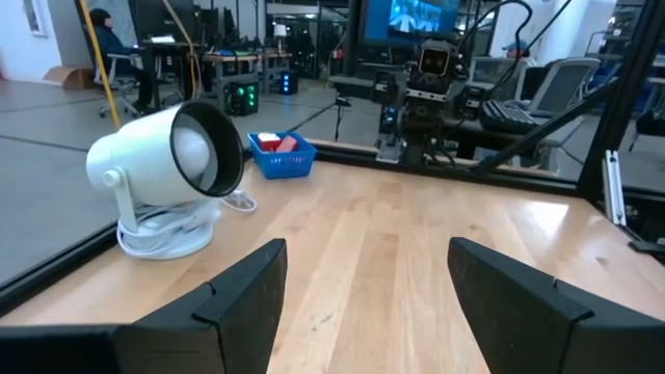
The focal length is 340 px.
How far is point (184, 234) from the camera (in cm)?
41.6
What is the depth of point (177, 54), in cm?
407.8
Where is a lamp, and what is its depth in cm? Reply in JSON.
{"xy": [169, 165], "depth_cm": 32.6}
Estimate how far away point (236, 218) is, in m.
0.510
